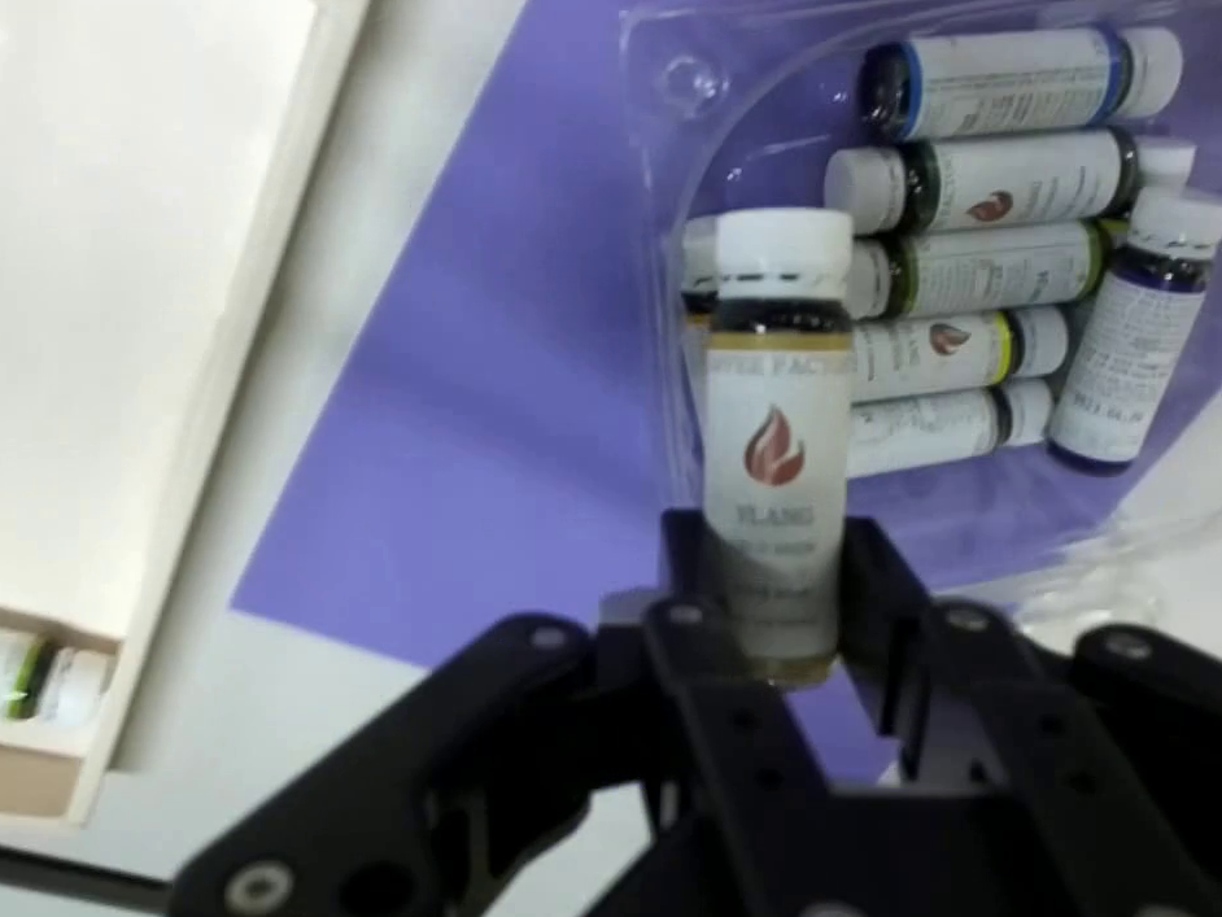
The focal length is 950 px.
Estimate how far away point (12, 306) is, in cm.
23.6
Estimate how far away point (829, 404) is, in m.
0.15
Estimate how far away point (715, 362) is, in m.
0.16
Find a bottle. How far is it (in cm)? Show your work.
Location: (1148, 300)
Edge pixels: (1079, 470), (1193, 191)
Size in pixels = sqrt((1193 - 1079)^2 + (470 - 191)^2) = 301 px
Real size: about 7.9 cm
Depth = focal length * real size / size in pixels = 950 * 7.9 / 301 = 24.9 cm
